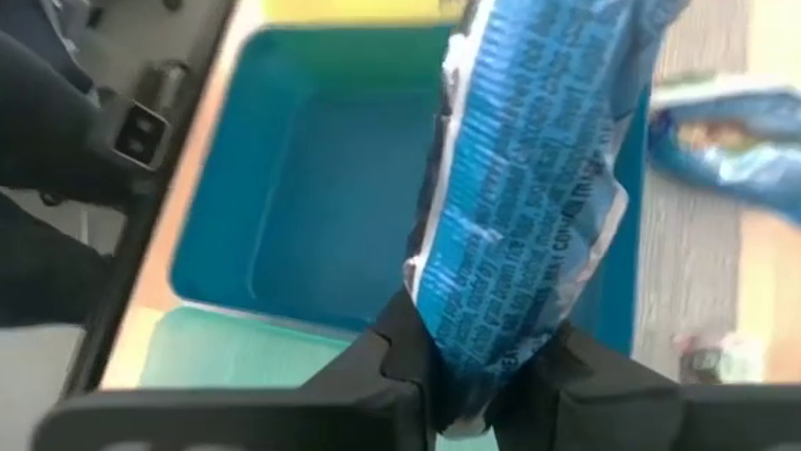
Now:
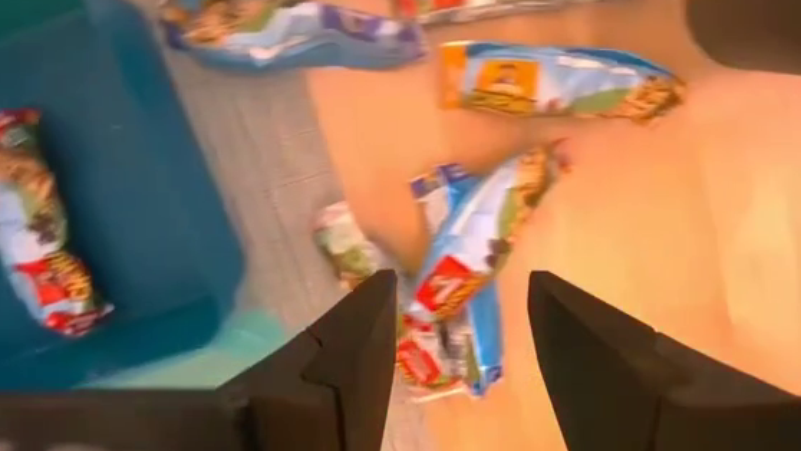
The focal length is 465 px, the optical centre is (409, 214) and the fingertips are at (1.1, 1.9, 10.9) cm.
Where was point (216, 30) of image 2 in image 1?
[698, 139]
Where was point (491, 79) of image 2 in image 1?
out of view
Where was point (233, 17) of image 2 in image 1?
[713, 137]
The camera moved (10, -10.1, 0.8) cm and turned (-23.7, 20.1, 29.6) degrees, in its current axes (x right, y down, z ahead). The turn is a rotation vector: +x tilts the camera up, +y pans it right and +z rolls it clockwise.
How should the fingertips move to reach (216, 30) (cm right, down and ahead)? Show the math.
Same point in image 1: (698, 139)
Lens distortion: small
With the camera's turn undone = (698, 139) rotated by (23.7, -20.1, -29.6) degrees = (419, -166)
Shift in x = 419 - 216 = 203 px
Pixels from centre = 419 - 409 = 10 px
Depth = (focal length × move right - pixels from centre × move ahead) / shift = (465 × 10 - 10 × 0.8) / 203 = (4650 - 8) / 203 = 4642 / 203 = 22.9 cm
Right of the camera = (x - centre x) × depth / focal length = (216 - 409) × 22.9 / 465 = -9.5 cm
Down from the camera = (y - centre y) × depth / focal length = (30 - 214) × 22.9 / 465 = -9.1 cm
Offset = (right, down, depth) - fingertips = (-9.5, -9.1, 22.9) - (1.1, 1.9, 10.9) = (-10.6, -11.0, 12.0) cm
If I closed now, would that point be between the fingertips? no
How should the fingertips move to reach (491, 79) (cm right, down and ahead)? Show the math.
Same point in image 1: out of view, so can't triangulate
Depth ≈ 23.2 cm
Right of the camera = (x - centre x) × depth / focal length = (491 - 409) × 23.2 / 465 = 4.1 cm
Down from the camera = (y - centre y) × depth / focal length = (79 - 214) × 23.2 / 465 = -6.7 cm
Offset = (right, down, depth) - fingertips = (4.1, -6.7, 23.2) - (1.1, 1.9, 10.9) = (3.0, -8.6, 12.3) cm
If I closed now, would that point be between the fingertips? no
